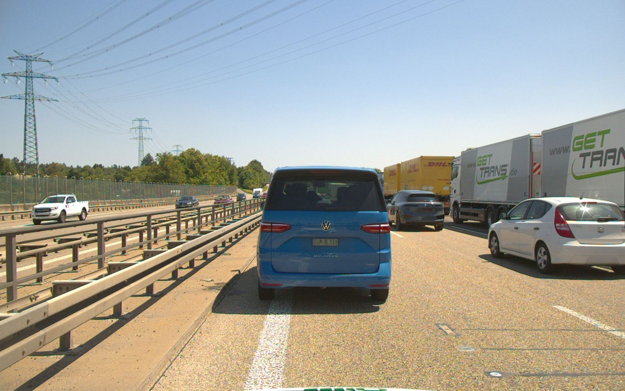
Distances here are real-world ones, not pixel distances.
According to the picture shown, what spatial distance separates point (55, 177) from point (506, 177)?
44024 mm

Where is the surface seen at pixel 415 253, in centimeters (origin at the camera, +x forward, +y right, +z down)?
(1380, 258, 153)

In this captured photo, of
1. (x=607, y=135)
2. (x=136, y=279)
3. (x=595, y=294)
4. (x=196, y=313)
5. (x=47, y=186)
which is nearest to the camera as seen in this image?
(x=136, y=279)

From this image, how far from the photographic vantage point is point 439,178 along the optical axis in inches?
1488

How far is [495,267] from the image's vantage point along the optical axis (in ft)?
37.4

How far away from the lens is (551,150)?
1735 centimetres

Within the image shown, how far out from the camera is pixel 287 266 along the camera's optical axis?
6.87 meters

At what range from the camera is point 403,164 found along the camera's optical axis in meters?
44.0

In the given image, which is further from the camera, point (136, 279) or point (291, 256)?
point (291, 256)

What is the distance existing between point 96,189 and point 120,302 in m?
60.4

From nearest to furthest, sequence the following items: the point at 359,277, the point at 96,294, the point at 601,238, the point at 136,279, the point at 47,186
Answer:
the point at 96,294, the point at 136,279, the point at 359,277, the point at 601,238, the point at 47,186

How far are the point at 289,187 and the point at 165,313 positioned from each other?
2.69 meters

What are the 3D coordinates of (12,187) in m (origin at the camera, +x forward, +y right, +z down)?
(42.65, -24.75, -0.39)

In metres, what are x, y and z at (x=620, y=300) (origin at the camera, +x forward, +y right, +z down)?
(7.81, 4.51, 1.53)

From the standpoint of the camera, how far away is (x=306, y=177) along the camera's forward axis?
7013mm

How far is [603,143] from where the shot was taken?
14.5m

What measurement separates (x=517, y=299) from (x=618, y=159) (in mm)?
8059

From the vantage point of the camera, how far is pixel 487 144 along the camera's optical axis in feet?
76.2

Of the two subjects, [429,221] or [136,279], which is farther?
[429,221]

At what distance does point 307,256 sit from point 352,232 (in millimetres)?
660

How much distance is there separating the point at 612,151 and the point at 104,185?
2319 inches

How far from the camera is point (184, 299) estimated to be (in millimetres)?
7127

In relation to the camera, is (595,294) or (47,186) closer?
(595,294)
